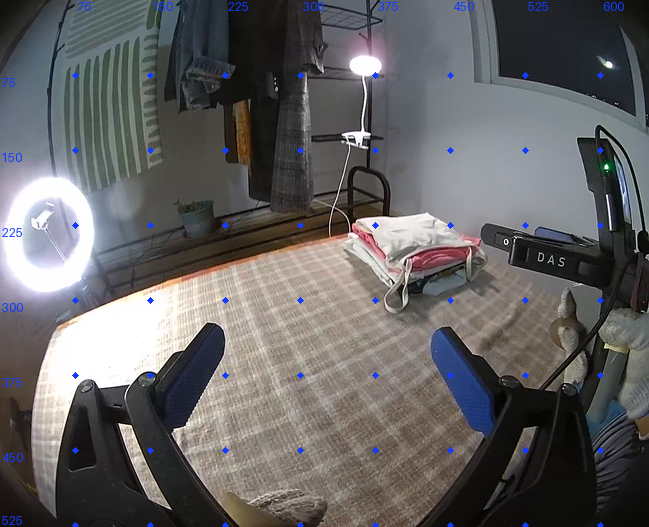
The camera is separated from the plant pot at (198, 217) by 87.6 cm.
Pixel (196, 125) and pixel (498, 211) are 163.3 cm apart.
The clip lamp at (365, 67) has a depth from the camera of 67.1 cm.
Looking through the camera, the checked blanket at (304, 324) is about 42.1 cm away.
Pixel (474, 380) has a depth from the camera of 6.7 cm.
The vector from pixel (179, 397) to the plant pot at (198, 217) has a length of 95.0 cm.
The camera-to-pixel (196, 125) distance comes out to 111.3 cm.
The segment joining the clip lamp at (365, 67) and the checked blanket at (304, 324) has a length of 83.2 cm.
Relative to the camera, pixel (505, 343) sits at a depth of 34.9 cm.
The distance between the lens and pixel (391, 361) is 35.1 cm.
